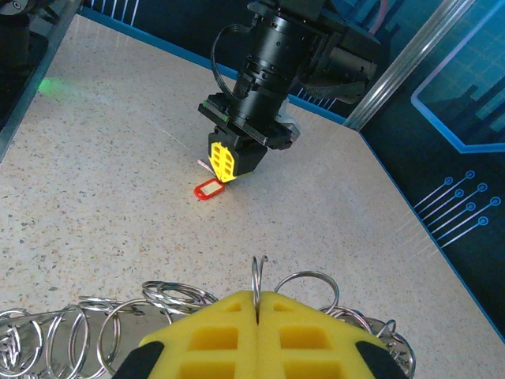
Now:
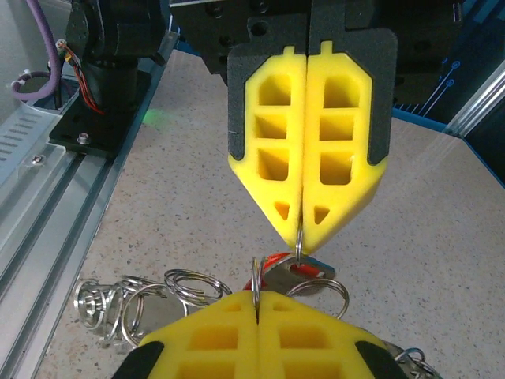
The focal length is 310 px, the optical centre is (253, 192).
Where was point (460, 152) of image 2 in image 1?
[356, 143]
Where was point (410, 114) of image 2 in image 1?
[316, 107]
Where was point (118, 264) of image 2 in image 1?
[8, 244]
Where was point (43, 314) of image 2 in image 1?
out of view
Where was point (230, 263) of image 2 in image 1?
[141, 239]
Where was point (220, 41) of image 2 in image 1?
moved
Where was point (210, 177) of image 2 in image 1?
[119, 154]
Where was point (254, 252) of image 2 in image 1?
[166, 228]
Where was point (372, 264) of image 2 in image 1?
[279, 238]
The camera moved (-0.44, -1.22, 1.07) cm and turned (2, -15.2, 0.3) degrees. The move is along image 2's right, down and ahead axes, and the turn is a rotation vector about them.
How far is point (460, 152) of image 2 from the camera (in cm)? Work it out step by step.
Same point in image 1: (356, 143)
Lens distortion: small
Without the rotation = (356, 143) rotated by (-2, 15.2, -0.3) degrees = (458, 147)
Parallax in y = 147 - 152 = -5 px, too small to triangulate
Depth by eye ≈ 69.1 cm
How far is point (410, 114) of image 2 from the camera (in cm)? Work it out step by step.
Same point in image 1: (316, 107)
Lens distortion: small
Without the rotation = (316, 107) rotated by (-2, 15.2, -0.3) degrees = (407, 110)
Parallax in y = 110 - 114 = -4 px, too small to triangulate
Depth by eye ≈ 77.7 cm
